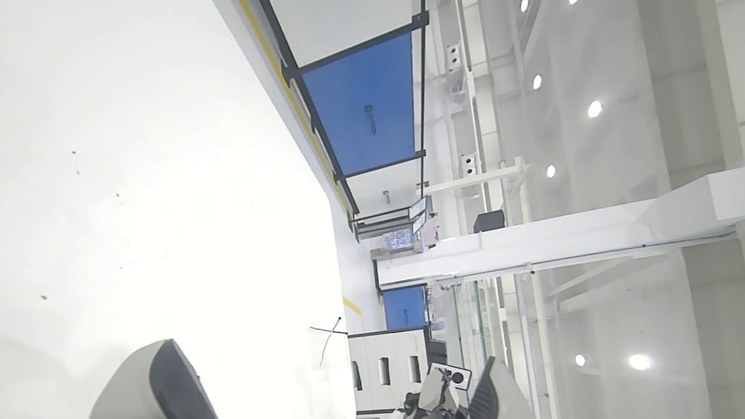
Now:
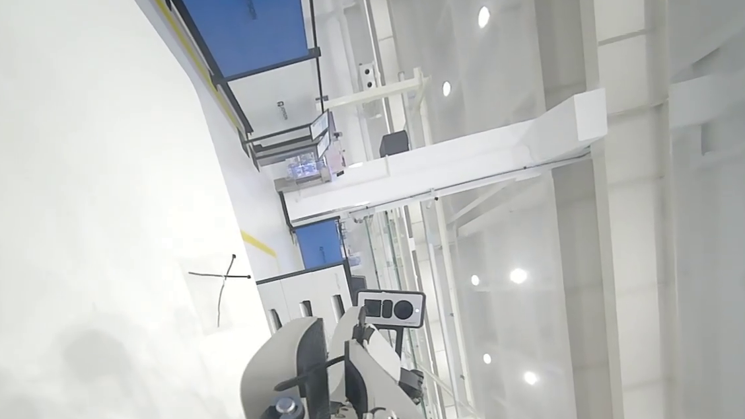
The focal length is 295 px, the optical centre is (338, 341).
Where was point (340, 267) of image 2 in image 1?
[420, 331]
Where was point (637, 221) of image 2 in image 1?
out of view
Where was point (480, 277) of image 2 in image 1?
[587, 358]
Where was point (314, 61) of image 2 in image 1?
[419, 159]
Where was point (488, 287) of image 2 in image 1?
[598, 370]
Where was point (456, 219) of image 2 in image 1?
[557, 293]
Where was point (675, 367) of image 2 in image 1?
out of view
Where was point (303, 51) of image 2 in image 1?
[411, 153]
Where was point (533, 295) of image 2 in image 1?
[661, 386]
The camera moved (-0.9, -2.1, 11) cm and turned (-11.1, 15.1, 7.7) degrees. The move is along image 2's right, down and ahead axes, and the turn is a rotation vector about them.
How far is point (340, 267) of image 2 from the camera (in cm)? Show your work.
Same point in image 1: (420, 331)
Lens distortion: small
Without the rotation = (420, 331) rotated by (11.1, -15.1, -7.7) degrees = (335, 268)
Disparity in x = 335 - 340 = -5 px, too small to triangulate
Depth by eye ≈ 113.0 cm
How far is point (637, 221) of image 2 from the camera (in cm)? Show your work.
Same point in image 1: out of view, so can't triangulate
Depth by eye ≈ 250.2 cm
